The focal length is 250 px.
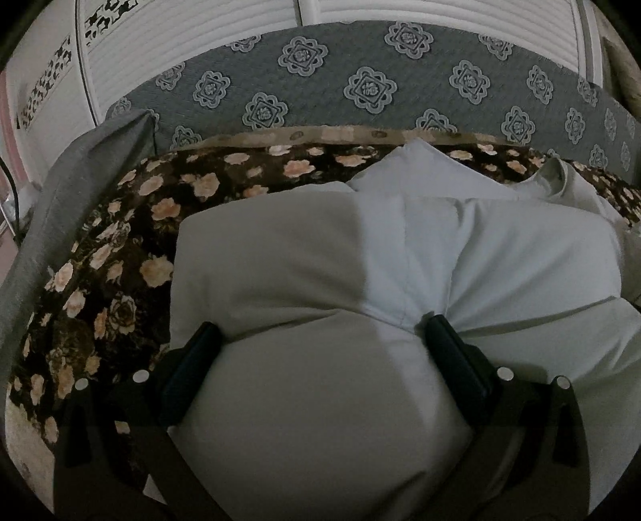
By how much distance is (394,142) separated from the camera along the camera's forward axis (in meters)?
0.290

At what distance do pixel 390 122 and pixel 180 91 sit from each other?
390 millimetres

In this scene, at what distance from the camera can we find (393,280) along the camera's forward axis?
9.9cm

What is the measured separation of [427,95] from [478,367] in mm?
382

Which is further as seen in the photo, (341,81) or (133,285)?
(341,81)

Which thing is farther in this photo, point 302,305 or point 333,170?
point 333,170

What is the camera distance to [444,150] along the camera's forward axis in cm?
26.7

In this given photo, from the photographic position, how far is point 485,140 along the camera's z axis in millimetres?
281

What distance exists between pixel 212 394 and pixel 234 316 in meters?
0.035

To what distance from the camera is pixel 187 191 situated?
25.5 cm

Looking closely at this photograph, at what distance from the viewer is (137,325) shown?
0.151 m

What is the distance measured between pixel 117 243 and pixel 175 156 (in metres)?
0.168

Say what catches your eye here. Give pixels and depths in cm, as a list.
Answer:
- grey medallion-patterned headboard (360, 72): 29.6 cm
- dark floral blanket (132, 224): 22.7 cm

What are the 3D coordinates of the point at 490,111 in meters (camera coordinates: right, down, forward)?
(0.279, -0.238, 0.279)

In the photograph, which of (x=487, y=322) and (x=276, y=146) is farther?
(x=276, y=146)

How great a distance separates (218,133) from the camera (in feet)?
1.206

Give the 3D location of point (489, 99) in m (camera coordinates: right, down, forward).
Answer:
(0.277, -0.257, 0.270)

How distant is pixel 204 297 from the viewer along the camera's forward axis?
0.105m
